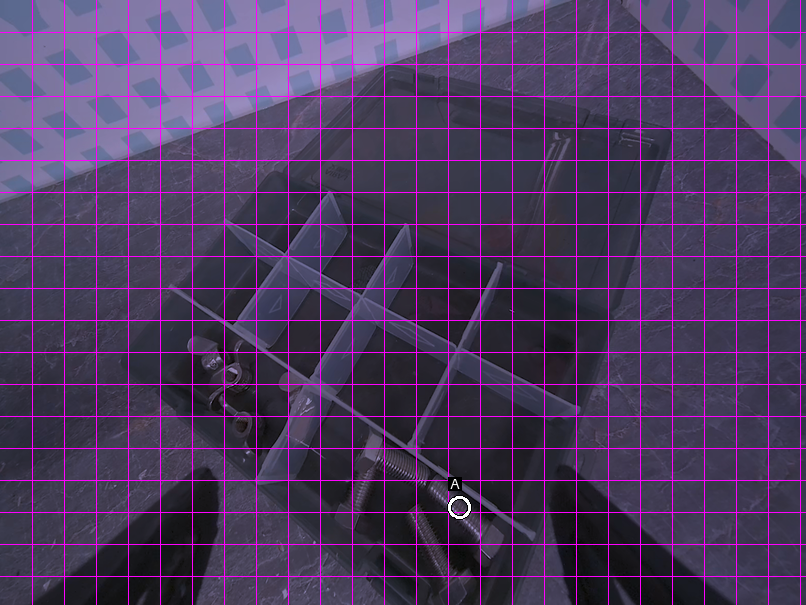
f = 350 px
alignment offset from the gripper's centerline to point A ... 4.8 cm right / 11.6 cm down.
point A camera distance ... 21.2 cm.
